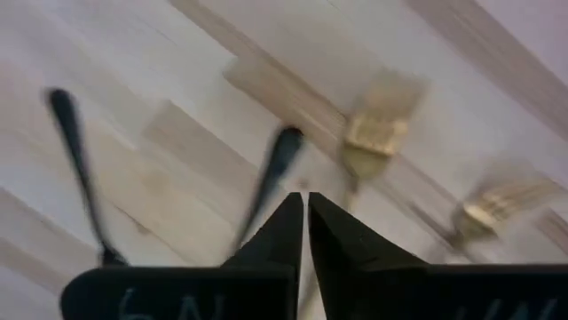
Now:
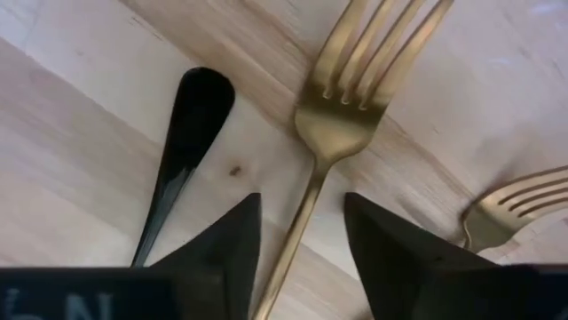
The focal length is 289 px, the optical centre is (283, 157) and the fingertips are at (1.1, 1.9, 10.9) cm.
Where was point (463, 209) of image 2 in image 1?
[453, 212]
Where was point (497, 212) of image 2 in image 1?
[477, 215]
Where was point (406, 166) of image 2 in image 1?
[412, 183]
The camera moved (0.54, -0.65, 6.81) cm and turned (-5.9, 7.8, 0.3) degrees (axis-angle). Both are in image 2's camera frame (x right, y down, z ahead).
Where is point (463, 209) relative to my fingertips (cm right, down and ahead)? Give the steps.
Match in image 1: (453, 212)
Lens distortion: small
Corrected for the turn = (453, 212) rotated by (5.9, -7.8, -0.3) degrees = (402, 178)
Disparity in x = 402 - 463 = -61 px
Pixels from centre = 402 - 283 = 119 px
Depth = (focal length * move right - pixels from centre * move ahead) / disparity = (289 * 0.54 - 119 * 6.81) / (-61) = (156.06 - 810.39) / (-61) = -654.33 / (-61) = 10.7 cm
Right of the camera = (x - centre x) * depth / focal length = (463 - 283) * 10.7 / 289 = 6.7 cm
Down from the camera = (y - centre y) * depth / focal length = (209 - 157) * 10.7 / 289 = 1.9 cm
Offset = (right, down, depth) - fingertips = (6.7, 1.9, 10.7) - (1.1, 1.9, 10.9) = (5.6, 0.0, -0.2) cm
Between the fingers? no
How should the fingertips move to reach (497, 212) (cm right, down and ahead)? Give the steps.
Match in image 1: (477, 215)
Lens distortion: small
Corrected for the turn = (477, 215) rotated by (5.9, -7.8, -0.3) degrees = (422, 181)
Disparity in x = 422 - 497 = -75 px
Pixels from centre = 422 - 283 = 139 px
Depth = (focal length * move right - pixels from centre * move ahead) / disparity = (289 * 0.54 - 139 * 6.81) / (-75) = (156.06 - 946.59) / (-75) = -790.53 / (-75) = 10.5 cm
Right of the camera = (x - centre x) * depth / focal length = (497 - 283) * 10.5 / 289 = 7.8 cm
Down from the camera = (y - centre y) * depth / focal length = (212 - 157) * 10.5 / 289 = 2.0 cm
Offset = (right, down, depth) - fingertips = (7.8, 2.0, 10.5) - (1.1, 1.9, 10.9) = (6.7, 0.1, -0.4) cm
Between the fingers? no
